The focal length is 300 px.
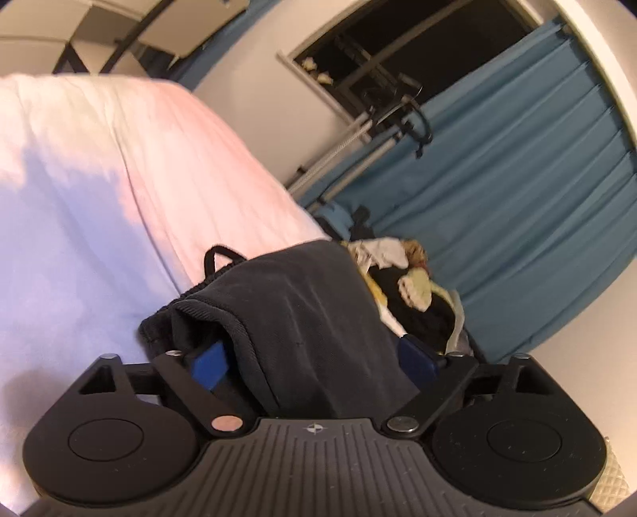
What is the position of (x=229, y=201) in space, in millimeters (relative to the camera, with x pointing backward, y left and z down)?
(-364, 108, -84)

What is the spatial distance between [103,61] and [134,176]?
102.4 centimetres

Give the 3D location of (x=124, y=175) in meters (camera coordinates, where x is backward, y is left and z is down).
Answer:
(-0.239, 0.185, -0.090)

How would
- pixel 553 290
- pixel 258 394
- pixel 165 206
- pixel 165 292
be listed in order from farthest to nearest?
pixel 553 290
pixel 165 206
pixel 165 292
pixel 258 394

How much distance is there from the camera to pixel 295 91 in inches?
54.13

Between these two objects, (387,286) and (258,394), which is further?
(387,286)

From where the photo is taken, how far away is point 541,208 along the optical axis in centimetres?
128.5

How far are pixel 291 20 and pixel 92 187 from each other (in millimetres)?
1641

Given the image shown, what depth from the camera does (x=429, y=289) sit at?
1.23 m

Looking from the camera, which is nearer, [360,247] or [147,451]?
[147,451]

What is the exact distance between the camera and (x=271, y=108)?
1422 mm

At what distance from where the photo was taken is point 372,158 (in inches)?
43.64

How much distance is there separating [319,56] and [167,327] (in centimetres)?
175.6

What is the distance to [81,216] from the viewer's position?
0.578ft

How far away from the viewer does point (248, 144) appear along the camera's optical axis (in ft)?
4.93

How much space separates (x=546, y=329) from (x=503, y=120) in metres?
1.39

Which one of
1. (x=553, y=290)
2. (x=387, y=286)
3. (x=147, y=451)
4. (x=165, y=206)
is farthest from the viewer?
(x=553, y=290)

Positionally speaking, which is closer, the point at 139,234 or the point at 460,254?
the point at 139,234

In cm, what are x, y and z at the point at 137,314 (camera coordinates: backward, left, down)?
(-18.4, 12.6, 3.4)

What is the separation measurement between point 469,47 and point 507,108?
435 mm

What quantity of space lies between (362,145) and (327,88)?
431 millimetres

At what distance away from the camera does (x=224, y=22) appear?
78.7 centimetres

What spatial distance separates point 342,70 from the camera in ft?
4.60
